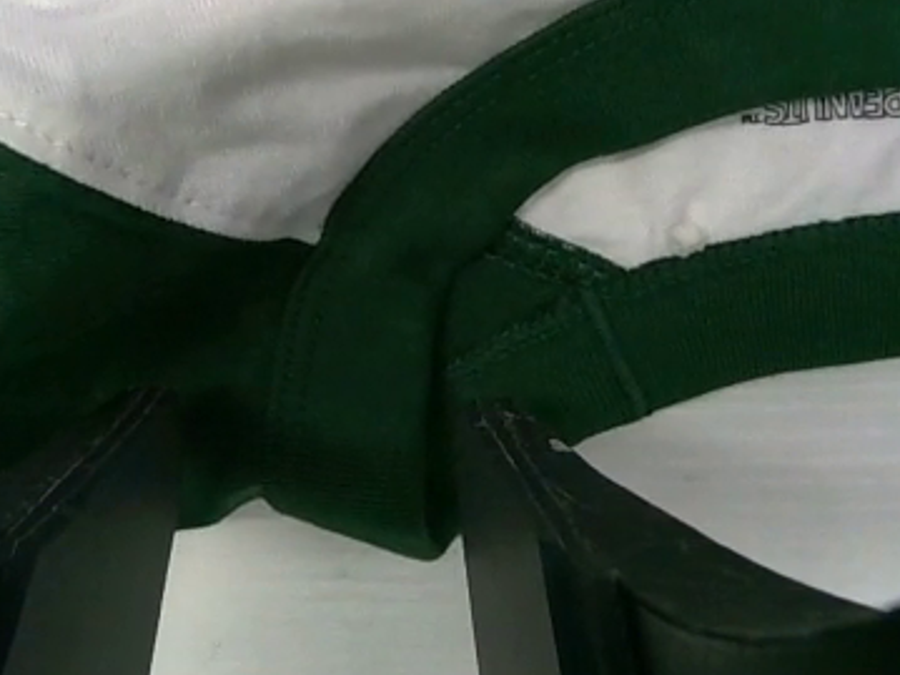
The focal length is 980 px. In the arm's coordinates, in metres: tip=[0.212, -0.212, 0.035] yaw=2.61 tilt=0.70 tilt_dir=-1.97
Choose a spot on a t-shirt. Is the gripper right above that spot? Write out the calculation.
T-shirt: at (352, 61)
Where the gripper would land: (321, 400)
Gap right in the image ~ 0.006 m
Gap up in the image ~ 0.051 m
Image right, in the arm's axes = (cos(yaw), sin(yaw)) = (cos(2.61), sin(2.61)) = (-0.862, 0.507)
Image up, in the arm's axes = (-sin(yaw), cos(yaw)) = (-0.507, -0.862)
Move = gap right * image right + gap up * image up = 0.006 * (-0.862, 0.507) + 0.051 * (-0.507, -0.862) = (-0.031, -0.041) m
New position = tip + move = (0.212, -0.212) + (-0.031, -0.041) = (0.181, -0.253) m
Distance to move = sqrt((-0.031)**2 + (-0.041)**2) = 0.051 m
Lined up (within 0.02 m)? 0.051 >= 0.02, so no
